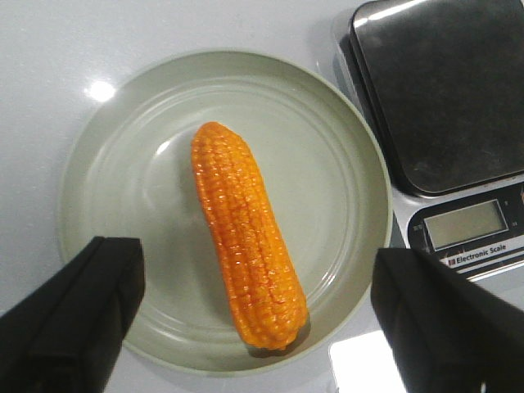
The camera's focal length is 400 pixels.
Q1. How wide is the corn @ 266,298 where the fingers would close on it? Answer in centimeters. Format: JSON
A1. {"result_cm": 3.5}

